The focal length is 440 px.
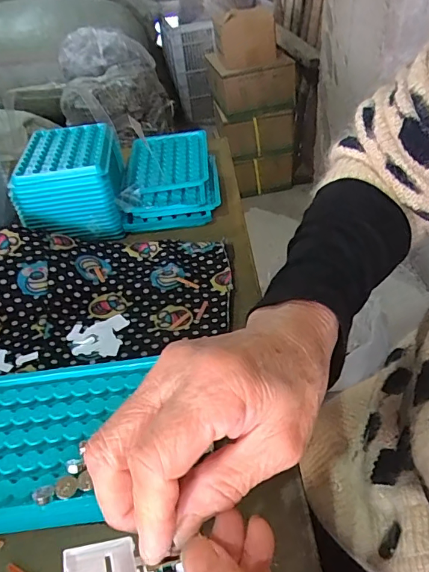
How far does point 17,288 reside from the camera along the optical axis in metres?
0.381

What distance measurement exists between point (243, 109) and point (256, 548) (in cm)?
177.7

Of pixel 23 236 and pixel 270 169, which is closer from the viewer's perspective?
pixel 23 236

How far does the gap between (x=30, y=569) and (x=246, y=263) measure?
288 mm

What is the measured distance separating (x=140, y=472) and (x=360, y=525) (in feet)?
0.646

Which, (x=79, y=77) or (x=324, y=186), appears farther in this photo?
(x=79, y=77)

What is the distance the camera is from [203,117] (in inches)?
108.57

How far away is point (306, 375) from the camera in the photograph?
19.8 centimetres

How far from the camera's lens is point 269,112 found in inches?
71.52

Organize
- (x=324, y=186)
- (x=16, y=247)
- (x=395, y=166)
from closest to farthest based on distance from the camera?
(x=395, y=166)
(x=324, y=186)
(x=16, y=247)

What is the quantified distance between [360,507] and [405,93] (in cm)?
27.8

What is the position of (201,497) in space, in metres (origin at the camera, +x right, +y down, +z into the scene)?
(-0.005, 0.085, 0.178)

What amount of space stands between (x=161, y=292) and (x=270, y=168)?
5.490 ft

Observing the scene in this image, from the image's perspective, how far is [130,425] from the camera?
17.6 centimetres

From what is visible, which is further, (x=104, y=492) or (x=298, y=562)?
(x=298, y=562)

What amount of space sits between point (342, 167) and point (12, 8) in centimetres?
200.8

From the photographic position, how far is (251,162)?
1907 millimetres

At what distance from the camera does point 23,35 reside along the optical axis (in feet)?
6.125

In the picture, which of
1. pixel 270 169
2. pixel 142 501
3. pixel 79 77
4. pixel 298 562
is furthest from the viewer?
pixel 270 169

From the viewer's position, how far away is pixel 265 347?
195 mm

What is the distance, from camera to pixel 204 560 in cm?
16.6

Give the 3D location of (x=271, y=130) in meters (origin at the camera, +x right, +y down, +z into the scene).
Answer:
(0.240, -0.653, 1.868)

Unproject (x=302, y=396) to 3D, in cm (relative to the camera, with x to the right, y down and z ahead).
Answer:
(3.8, 4.8, 19.1)
